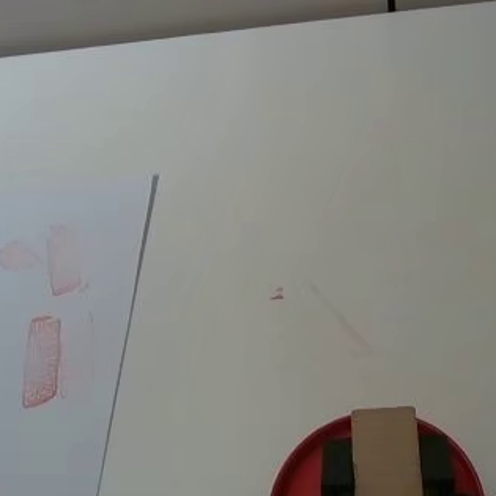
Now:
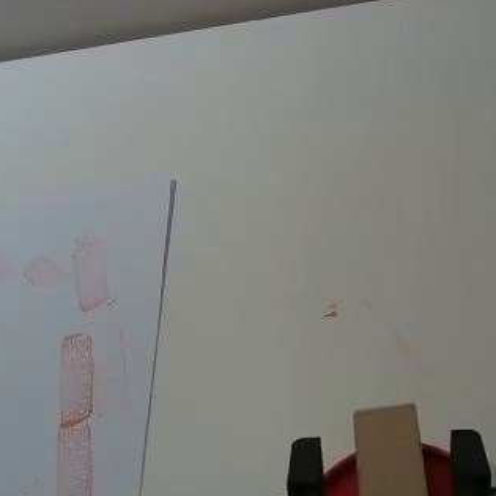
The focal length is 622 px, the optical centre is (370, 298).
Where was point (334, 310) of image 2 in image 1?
[281, 293]
